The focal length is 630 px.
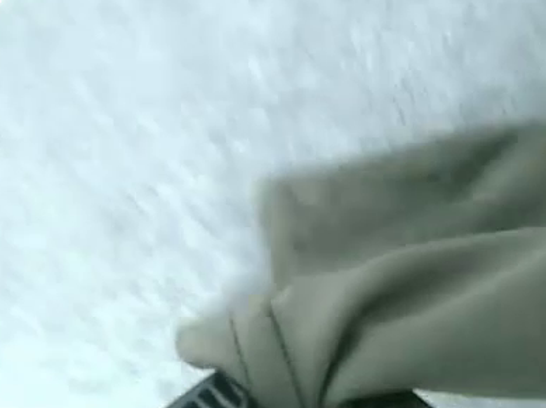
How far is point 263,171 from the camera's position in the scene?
358 millimetres

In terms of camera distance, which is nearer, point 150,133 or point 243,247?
point 243,247

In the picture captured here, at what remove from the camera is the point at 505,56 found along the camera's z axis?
12.50 inches

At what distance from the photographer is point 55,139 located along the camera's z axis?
425 mm

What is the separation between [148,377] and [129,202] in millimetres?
104

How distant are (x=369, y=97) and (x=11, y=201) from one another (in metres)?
0.24

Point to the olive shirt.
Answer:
(521,320)

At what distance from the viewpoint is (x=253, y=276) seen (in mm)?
343

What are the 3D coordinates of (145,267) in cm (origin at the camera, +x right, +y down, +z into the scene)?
(-7.3, 3.7, 37.3)

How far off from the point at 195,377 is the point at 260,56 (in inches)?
7.31

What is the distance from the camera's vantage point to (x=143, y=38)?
41.6cm

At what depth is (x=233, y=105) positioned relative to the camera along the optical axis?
37.6 cm

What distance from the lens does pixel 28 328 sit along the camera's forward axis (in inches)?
15.58

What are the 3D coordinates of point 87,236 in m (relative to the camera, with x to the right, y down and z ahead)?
(-0.111, 0.020, 0.395)

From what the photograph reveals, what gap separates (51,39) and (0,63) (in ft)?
0.14

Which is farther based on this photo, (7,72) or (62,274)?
(7,72)

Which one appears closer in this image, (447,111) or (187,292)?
(447,111)

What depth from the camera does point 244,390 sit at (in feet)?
0.39
